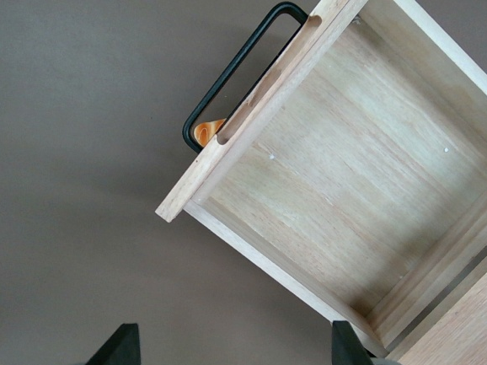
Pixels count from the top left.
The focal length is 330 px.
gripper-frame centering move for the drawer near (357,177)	Right: 13.4 cm, then up: 4.9 cm
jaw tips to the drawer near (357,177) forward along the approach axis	24.3 cm
